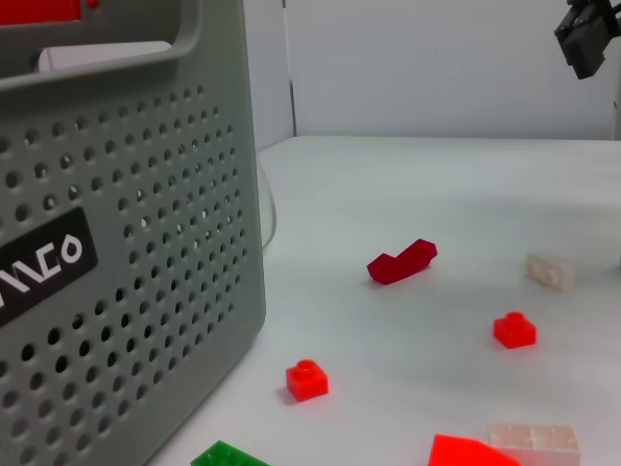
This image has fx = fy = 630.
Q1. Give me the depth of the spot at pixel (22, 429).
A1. About 19.2 cm from the camera.

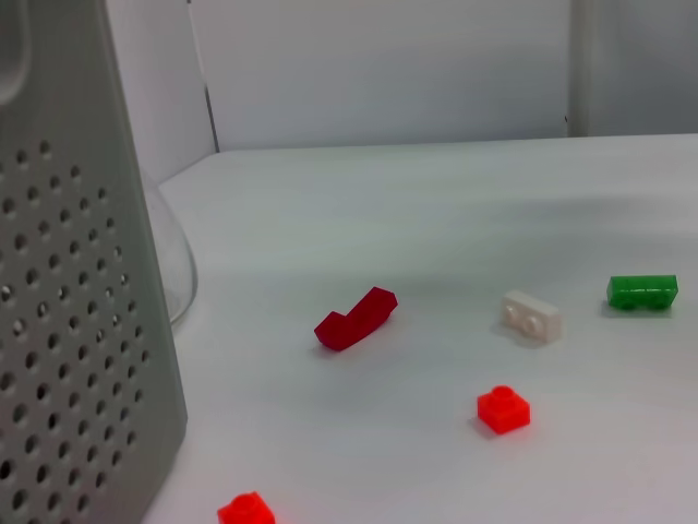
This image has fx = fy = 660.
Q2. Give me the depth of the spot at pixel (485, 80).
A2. About 70.0 cm from the camera.

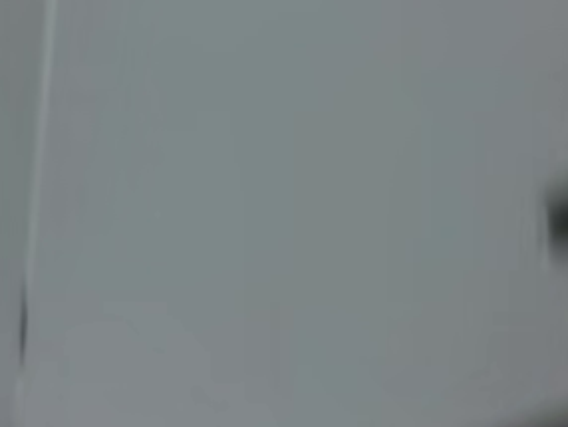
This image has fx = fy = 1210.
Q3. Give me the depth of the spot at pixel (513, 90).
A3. About 81.7 cm from the camera.

